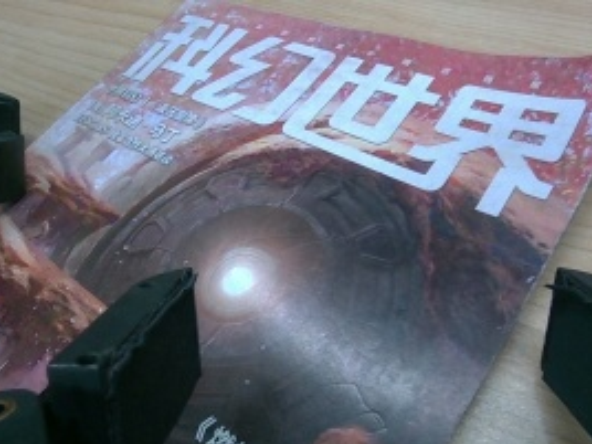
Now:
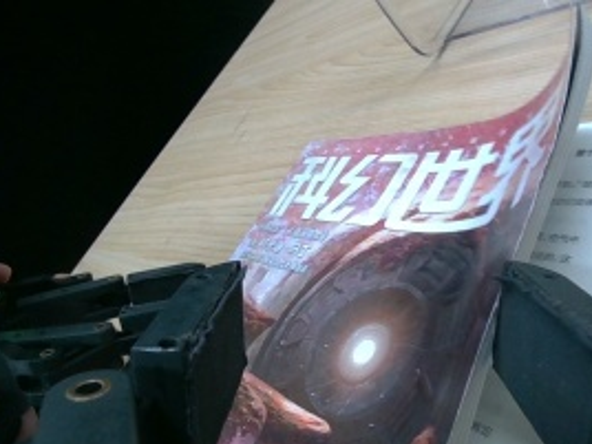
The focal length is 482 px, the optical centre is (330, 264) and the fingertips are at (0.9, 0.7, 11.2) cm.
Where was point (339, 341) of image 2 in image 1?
[204, 259]
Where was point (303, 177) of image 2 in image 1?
[179, 39]
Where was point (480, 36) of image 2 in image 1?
out of view
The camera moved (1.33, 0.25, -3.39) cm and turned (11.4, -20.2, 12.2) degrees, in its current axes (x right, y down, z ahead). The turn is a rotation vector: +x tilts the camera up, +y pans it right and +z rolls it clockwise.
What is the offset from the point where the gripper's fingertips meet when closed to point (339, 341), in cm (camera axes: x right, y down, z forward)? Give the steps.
Match in image 1: (204, 259)
Lens distortion: small
Corrected for the turn = (204, 259) rotated by (-11.4, 20.2, -12.2) degrees = (387, 364)
Disparity in x = 387 - 339 = 48 px
Pixels from centre = 387 - 330 = 57 px
Depth = (focal length × move right - pixels from centre × move ahead) / disparity = (482 × 1.33 - 57 × (-3.39)) / 48 = (641.06 - (-193.23)) / 48 = 834.29 / 48 = 17.4 cm
Right of the camera = (x - centre x) × depth / focal length = (339 - 330) × 17.4 / 482 = 0.3 cm
Down from the camera = (y - centre y) × depth / focal length = (341 - 264) × 17.4 / 482 = 2.8 cm
From the fingertips = (right, down, depth) - fingertips = (0.3, 2.8, 17.4) - (0.9, 0.7, 11.2) = (-0.6, 2.1, 6.2) cm
Would the fingertips close on that exact spot? no
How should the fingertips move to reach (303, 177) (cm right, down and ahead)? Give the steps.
Match in image 1: (179, 39)
Lens distortion: small
Corrected for the turn = (179, 39) rotated by (-11.4, 20.2, -12.2) degrees = (328, 171)
Disparity in x = 328 - 303 = 25 px
Pixels from centre = 328 - 330 = -2 px
Depth = (focal length × move right - pixels from centre × move ahead) / disparity = (482 × 1.33 - (-2) × (-3.39)) / 25 = (641.06 - 6.78) / 25 = 634.28 / 25 = 25.4 cm
Right of the camera = (x - centre x) × depth / focal length = (303 - 330) × 25.4 / 482 = -1.4 cm
Down from the camera = (y - centre y) × depth / focal length = (177 - 264) × 25.4 / 482 = -4.6 cm
From the fingertips = (right, down, depth) - fingertips = (-1.4, -4.6, 25.4) - (0.9, 0.7, 11.2) = (-2.3, -5.3, 14.2) cm
Would the fingertips close on that exact spot? no
